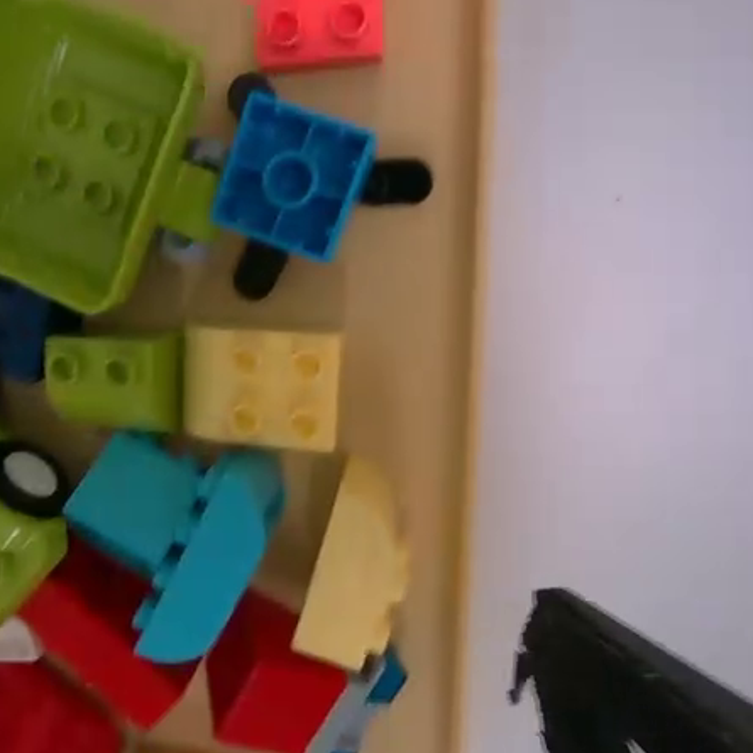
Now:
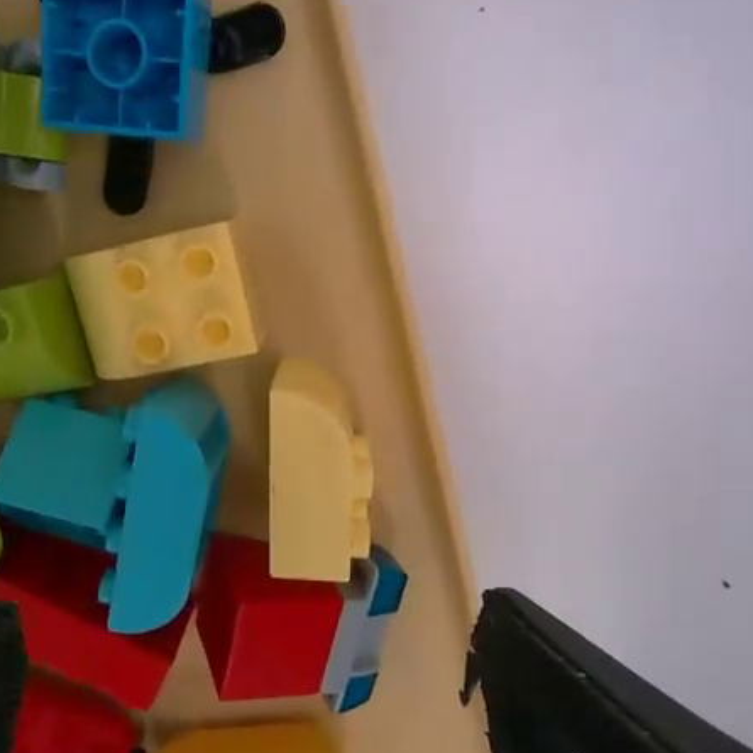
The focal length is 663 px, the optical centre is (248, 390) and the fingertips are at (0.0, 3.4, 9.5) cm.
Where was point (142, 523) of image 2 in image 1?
[194, 570]
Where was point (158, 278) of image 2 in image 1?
[267, 368]
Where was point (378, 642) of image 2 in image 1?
[364, 727]
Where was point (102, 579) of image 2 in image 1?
[140, 607]
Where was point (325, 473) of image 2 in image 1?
[366, 575]
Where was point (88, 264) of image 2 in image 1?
[208, 338]
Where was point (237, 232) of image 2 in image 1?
[344, 346]
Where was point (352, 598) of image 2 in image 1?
[355, 682]
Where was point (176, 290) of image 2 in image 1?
[280, 382]
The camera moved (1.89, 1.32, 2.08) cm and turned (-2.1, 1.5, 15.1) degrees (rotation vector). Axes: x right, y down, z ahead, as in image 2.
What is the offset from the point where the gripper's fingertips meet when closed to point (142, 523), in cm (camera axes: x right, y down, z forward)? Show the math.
Same point in image 1: (194, 570)
Lens distortion: small
Without the rotation = (194, 570) rotated by (2.1, -1.5, -15.1) degrees = (223, 555)
Shift in x = 223 - 142 = 81 px
Pixels from centre = 223 - 248 = -25 px
Depth = (focal length × move right - pixels from centre × move ahead) / shift = (663 × 1.89 - (-25) × 2.08) / 81 = (1253.07 - (-52)) / 81 = 1305.07 / 81 = 16.1 cm
Right of the camera = (x - centre x) × depth / focal length = (142 - 248) × 16.1 / 663 = -2.6 cm
Down from the camera = (y - centre y) × depth / focal length = (523 - 390) × 16.1 / 663 = 3.2 cm
Offset = (right, down, depth) - fingertips = (-2.6, 3.2, 16.1) - (0.0, 3.4, 9.5) = (-2.6, -0.2, 6.6) cm
Between the fingers? no
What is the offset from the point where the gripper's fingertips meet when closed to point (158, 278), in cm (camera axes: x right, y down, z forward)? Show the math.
Same point in image 1: (267, 368)
Lens distortion: small
Without the rotation = (267, 368) rotated by (2.1, -1.5, -15.1) degrees = (240, 342)
Shift in x = 240 - 158 = 82 px
Pixels from centre = 240 - 248 = -8 px
Depth = (focal length × move right - pixels from centre × move ahead) / shift = (663 × 1.89 - (-8) × 2.08) / 82 = (1253.07 - (-16.64)) / 82 = 1269.71 / 82 = 15.5 cm
Right of the camera = (x - centre x) × depth / focal length = (158 - 248) × 15.5 / 663 = -2.1 cm
Down from the camera = (y - centre y) × depth / focal length = (278 - 390) × 15.5 / 663 = -2.6 cm
Offset = (right, down, depth) - fingertips = (-2.1, -2.6, 15.5) - (0.0, 3.4, 9.5) = (-2.1, -6.0, 6.0) cm
Between the fingers? no
